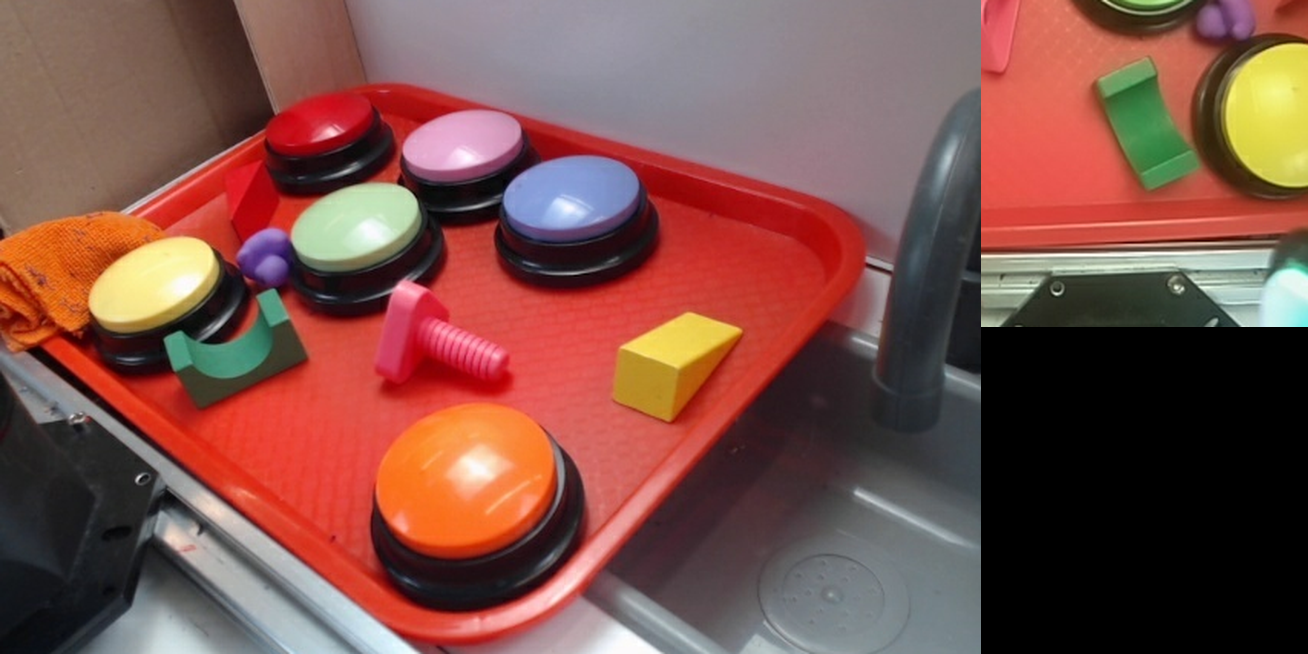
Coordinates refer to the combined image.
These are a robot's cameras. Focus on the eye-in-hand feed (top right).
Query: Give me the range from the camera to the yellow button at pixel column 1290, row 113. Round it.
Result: approximately 11in
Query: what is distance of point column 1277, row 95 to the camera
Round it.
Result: approximately 11in
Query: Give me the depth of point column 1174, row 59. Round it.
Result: approximately 12in
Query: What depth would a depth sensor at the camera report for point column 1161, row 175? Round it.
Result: approximately 11in
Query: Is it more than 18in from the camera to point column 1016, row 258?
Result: no
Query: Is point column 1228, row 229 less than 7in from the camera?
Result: no
